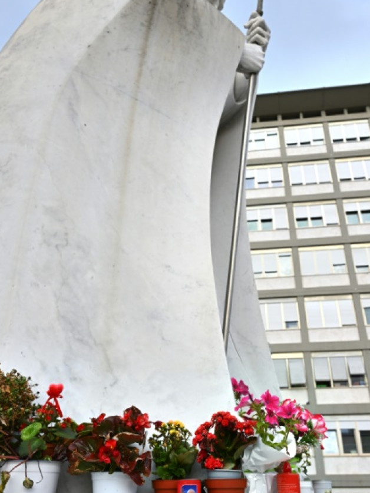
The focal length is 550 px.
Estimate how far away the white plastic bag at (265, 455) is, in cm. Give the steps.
Edge pixels: (242, 457), (296, 451)
Actual size ~ 21.0 cm
Size in the image = sqrt((296 - 242)**2 + (457 - 451)**2) = 54 px
Depth = focal length * actual size / size in the image = 550 * 21.0 / 54 = 213.9 cm
